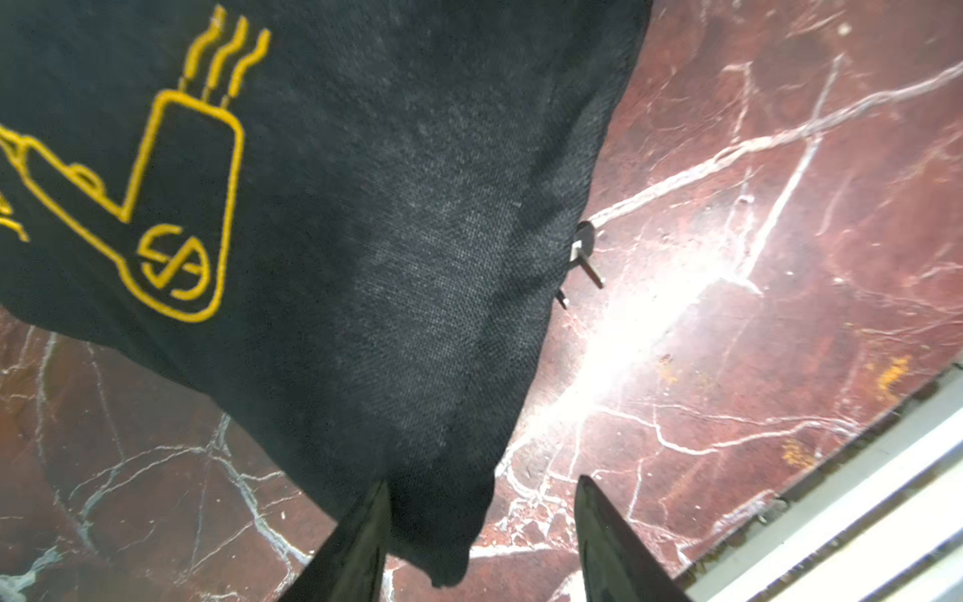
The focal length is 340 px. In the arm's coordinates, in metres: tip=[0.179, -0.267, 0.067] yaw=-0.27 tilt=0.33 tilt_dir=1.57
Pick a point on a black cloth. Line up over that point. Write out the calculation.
Black cloth: pixel (423, 116)
Where the gripper would land: (482, 483)
Gap right in the image ~ -0.016 m
Gap up in the image ~ 0.095 m
Image right, in the arm's axes = (cos(yaw), sin(yaw)) = (cos(-0.27), sin(-0.27)) = (0.964, -0.267)
Image up, in the arm's axes = (-sin(yaw), cos(yaw)) = (0.267, 0.964)
Move = gap right * image right + gap up * image up = -0.016 * (0.964, -0.267) + 0.095 * (0.267, 0.964) = (0.010, 0.096) m
Target = tip + move = (0.179, -0.267) + (0.010, 0.096) = (0.189, -0.171) m
Distance to move = sqrt(0.010**2 + 0.096**2) = 0.097 m
Already lined up (within 0.02 m)? 0.097 >= 0.02, so no
